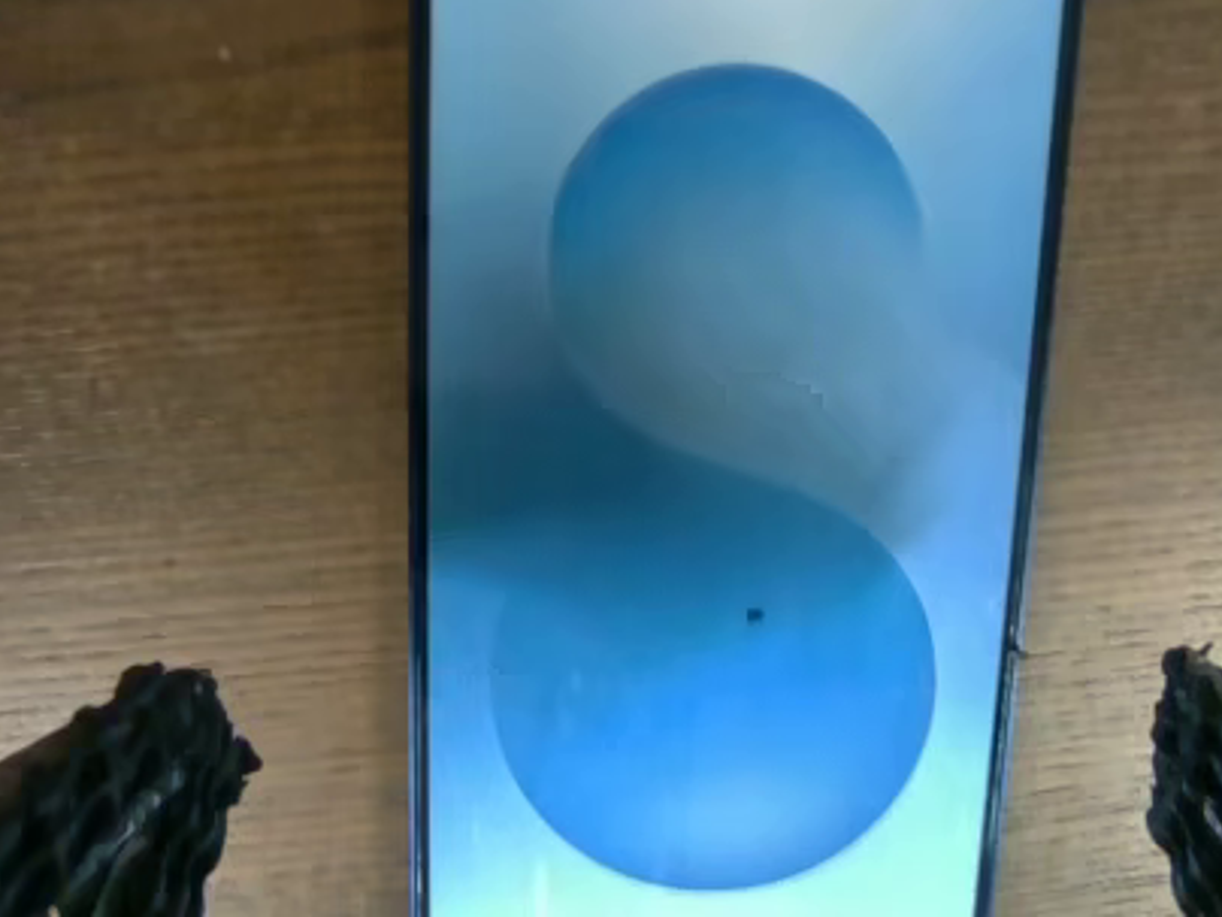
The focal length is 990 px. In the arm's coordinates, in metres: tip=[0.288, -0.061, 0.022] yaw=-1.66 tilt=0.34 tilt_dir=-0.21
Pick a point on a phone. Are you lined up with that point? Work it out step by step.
Phone: at (742, 80)
Going straight down, the gripper lands at: (683, 622)
Gap right in the image ≈ 0.006 m
Gap up in the image ≈ 0.065 m
Image right, in the arm's axes = (cos(yaw), sin(yaw)) = (cos(-1.66), sin(-1.66)) = (-0.089, -0.996)
Image up, in the arm's axes = (-sin(yaw), cos(yaw)) = (0.996, -0.089)
Move = gap right · image right + gap up · image up = 0.006 · (-0.089, -0.996) + 0.065 · (0.996, -0.089) = (0.064, -0.012) m
New position = tip + move = (0.288, -0.061) + (0.064, -0.012) = (0.352, -0.073) m
Distance to move = √(0.064² + (-0.012)²) = 0.065 m
Lined up (within 0.02 m)? 0.065 ≥ 0.02, so no
